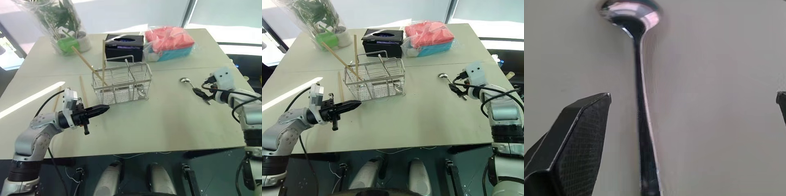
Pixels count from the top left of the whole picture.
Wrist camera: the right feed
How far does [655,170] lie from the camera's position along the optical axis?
0.408 feet

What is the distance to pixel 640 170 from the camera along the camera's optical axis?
12.3 centimetres

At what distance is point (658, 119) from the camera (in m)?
0.136

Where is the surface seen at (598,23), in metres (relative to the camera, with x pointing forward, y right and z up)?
(0.155, -0.036, 0.049)

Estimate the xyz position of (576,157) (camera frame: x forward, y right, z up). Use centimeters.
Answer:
(6.9, -2.2, -1.7)

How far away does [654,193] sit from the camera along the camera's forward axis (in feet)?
0.394

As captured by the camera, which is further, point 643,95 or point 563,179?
point 643,95

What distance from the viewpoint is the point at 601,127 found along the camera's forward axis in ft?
0.299

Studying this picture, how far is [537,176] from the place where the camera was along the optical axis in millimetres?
57

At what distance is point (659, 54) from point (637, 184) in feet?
0.265

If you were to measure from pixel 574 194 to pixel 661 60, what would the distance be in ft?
0.343

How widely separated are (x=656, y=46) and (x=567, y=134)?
0.106 metres

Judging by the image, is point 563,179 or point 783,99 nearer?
point 563,179

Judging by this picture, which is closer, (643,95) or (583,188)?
(583,188)

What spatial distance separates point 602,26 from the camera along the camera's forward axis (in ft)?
0.506

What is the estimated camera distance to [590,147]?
0.079 m
